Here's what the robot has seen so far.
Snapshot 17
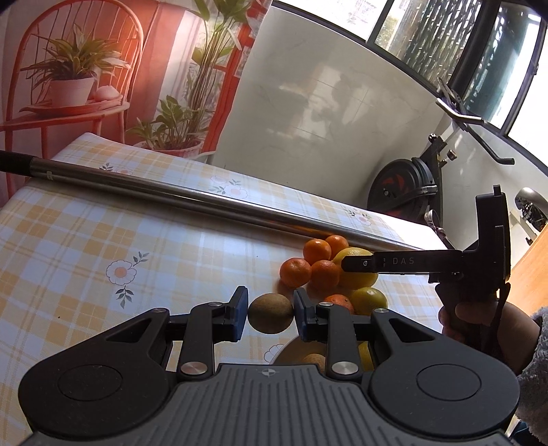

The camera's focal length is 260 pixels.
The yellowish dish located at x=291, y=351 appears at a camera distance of 8 inches.
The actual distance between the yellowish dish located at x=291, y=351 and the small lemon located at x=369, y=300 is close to 5 inches.
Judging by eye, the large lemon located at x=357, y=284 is 12 inches from the camera.
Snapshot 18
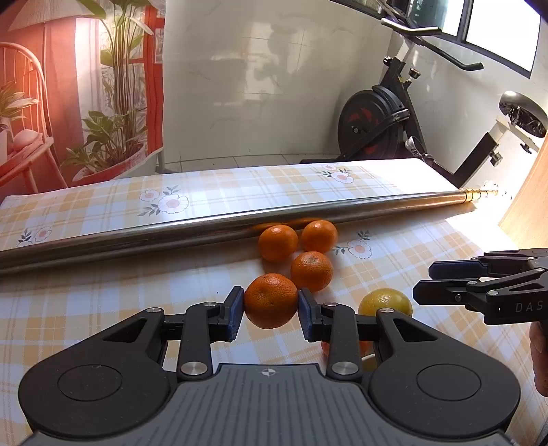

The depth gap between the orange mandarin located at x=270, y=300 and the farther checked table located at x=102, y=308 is 2 inches.
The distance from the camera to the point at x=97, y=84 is 22 inches.
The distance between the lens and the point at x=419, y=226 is 13 inches.
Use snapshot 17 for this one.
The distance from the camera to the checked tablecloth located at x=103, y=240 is 9 inches.
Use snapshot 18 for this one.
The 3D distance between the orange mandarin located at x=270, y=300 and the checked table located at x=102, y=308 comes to 6 inches.
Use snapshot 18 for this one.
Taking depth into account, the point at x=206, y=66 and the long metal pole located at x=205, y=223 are 44 inches apart.
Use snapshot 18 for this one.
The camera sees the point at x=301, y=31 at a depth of 40 inches.
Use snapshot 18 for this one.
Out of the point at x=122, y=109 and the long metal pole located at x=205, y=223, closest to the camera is the long metal pole located at x=205, y=223.
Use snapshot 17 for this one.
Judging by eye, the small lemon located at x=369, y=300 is 10 inches from the camera.
